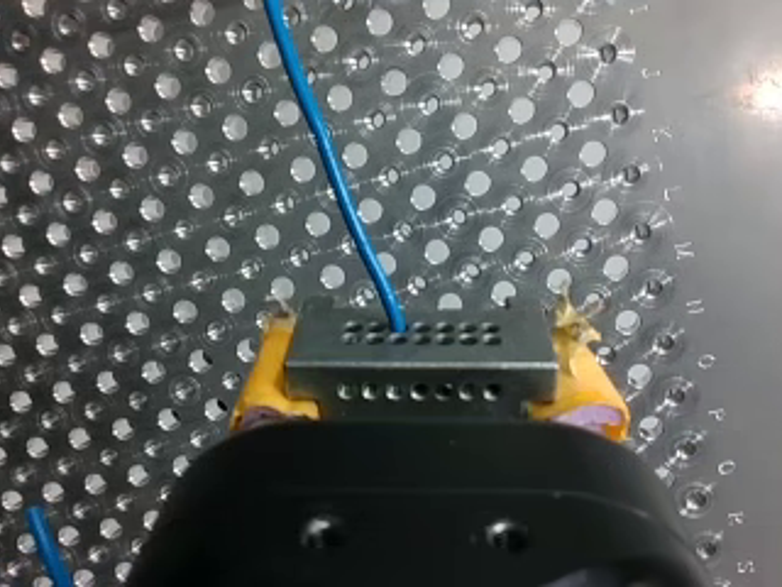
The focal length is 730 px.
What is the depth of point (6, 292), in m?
0.29
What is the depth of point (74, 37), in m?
0.27
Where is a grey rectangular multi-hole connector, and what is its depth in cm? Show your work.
Pixel: (467, 365)
Endpoints: (289, 359), (555, 359)
Span in pixels = 555 − 289 = 266 px
True span ≈ 4.2 cm
Distance from the camera = focal length × true span ÷ span in pixels = 730 × 4.2 ÷ 266 = 11.5 cm
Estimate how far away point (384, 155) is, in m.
0.26
